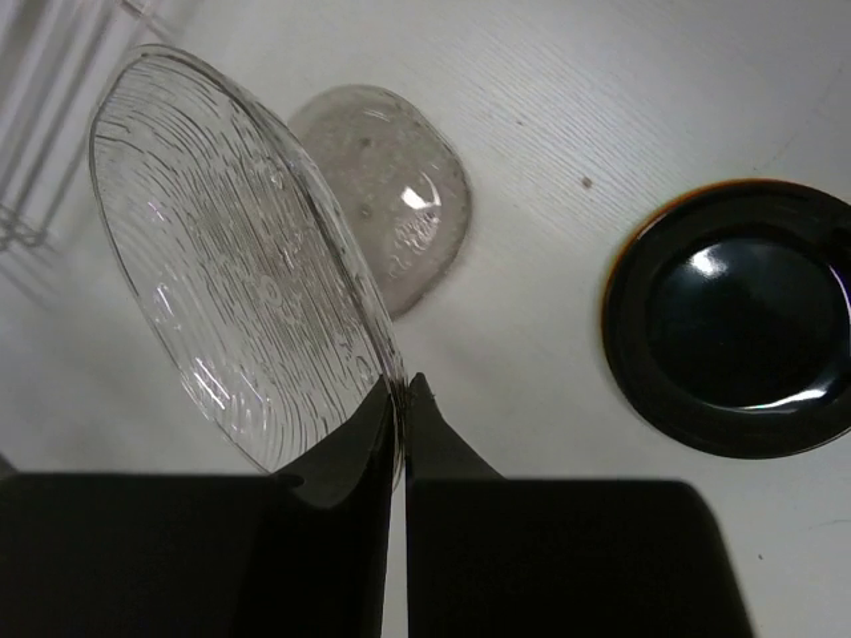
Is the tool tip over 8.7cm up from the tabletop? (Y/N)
Y

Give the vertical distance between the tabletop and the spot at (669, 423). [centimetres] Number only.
2.7

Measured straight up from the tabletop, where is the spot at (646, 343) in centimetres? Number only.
2.2

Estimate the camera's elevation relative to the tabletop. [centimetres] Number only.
33.9

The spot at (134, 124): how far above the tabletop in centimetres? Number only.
17.5

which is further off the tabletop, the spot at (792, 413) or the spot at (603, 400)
spot at (792, 413)

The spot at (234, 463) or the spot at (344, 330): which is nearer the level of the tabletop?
spot at (234, 463)

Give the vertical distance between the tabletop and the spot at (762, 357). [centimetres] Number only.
1.9

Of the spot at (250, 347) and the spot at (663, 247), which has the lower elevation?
spot at (663, 247)

